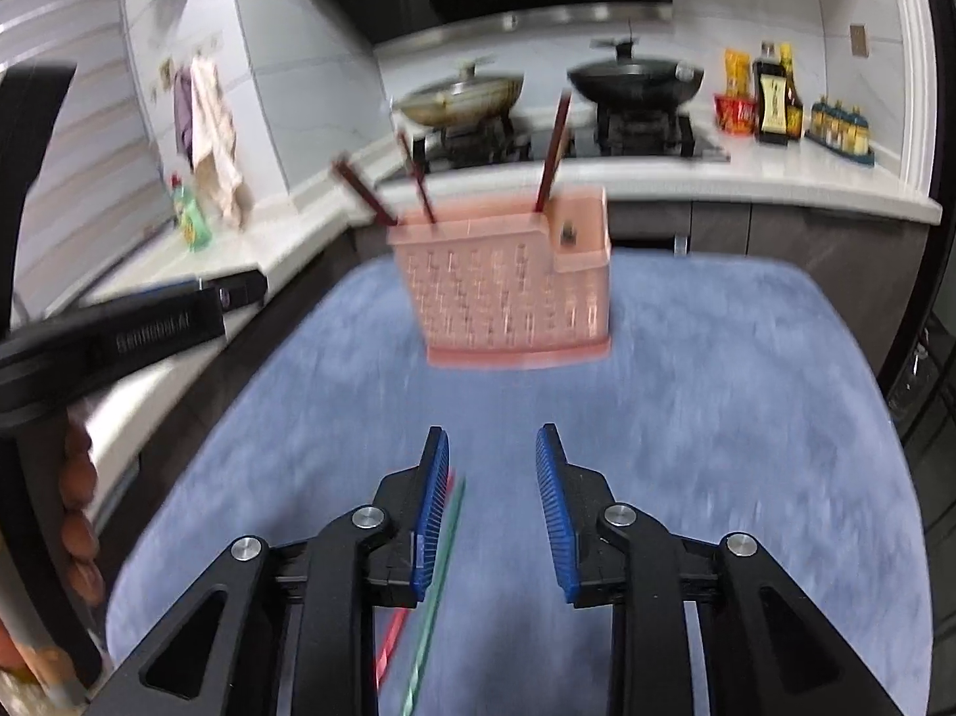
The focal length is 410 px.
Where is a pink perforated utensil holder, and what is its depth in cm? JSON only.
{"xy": [508, 285], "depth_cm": 34.0}
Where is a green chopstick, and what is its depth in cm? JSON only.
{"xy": [428, 632], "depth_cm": 20.4}
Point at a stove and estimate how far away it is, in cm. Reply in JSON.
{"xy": [614, 133], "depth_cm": 83.9}
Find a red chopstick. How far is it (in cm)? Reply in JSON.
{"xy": [552, 160], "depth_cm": 31.8}
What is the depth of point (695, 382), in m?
0.33
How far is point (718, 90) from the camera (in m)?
0.90
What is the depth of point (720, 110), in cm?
82.9
